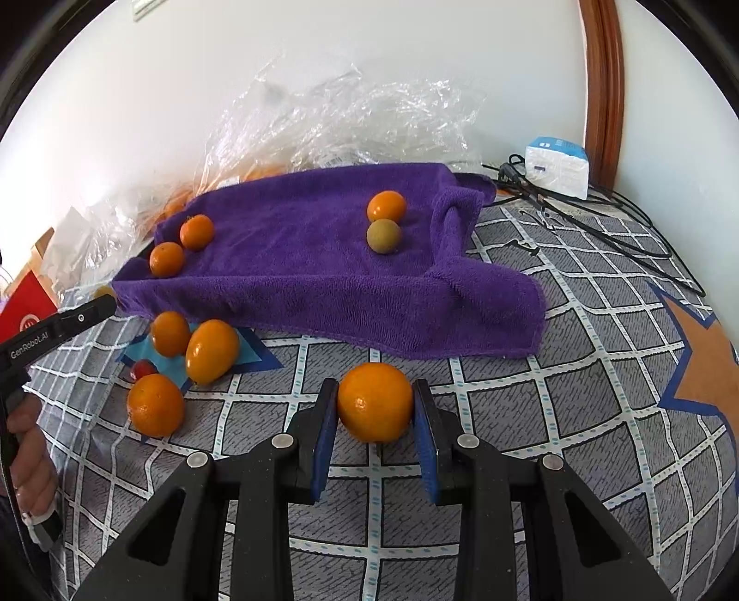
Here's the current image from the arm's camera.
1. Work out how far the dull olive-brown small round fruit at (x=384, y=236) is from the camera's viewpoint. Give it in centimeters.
20.1 cm from the camera.
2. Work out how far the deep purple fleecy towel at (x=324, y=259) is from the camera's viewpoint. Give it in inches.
8.5 in from the camera.
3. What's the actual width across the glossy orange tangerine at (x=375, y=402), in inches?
About 1.1 in across.
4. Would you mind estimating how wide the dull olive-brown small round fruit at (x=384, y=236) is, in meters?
About 0.026 m, judging by the image.
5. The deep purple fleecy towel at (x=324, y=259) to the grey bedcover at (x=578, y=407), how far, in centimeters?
Just about 19.8 cm.
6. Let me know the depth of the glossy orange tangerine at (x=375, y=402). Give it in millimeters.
Its depth is about 97 mm.
